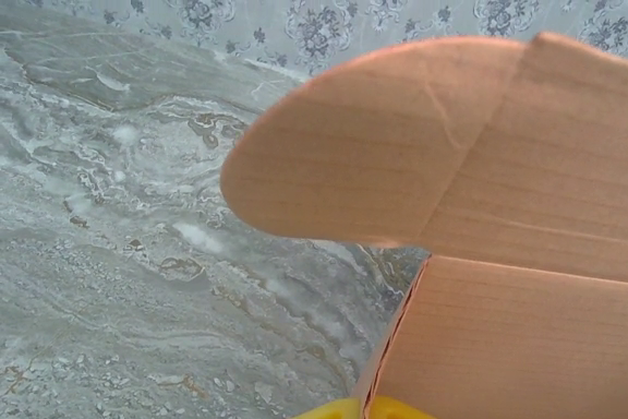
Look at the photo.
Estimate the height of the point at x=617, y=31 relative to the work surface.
4.3 inches
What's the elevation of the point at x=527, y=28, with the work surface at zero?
3.5 inches
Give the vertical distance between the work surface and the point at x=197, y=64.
0.0 inches
